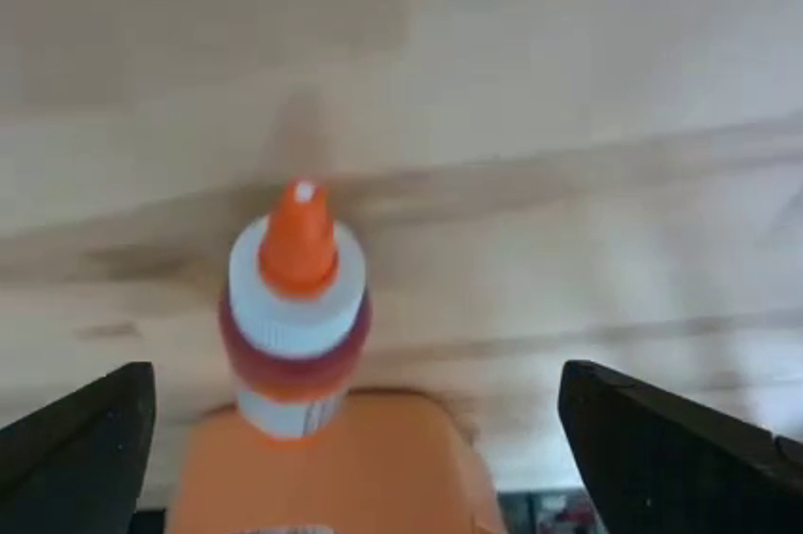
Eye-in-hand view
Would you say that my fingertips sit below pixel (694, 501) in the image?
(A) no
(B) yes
(A)
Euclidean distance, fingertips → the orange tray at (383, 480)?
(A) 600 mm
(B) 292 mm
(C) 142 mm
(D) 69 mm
(C)
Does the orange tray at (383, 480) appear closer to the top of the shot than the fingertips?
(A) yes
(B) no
(B)
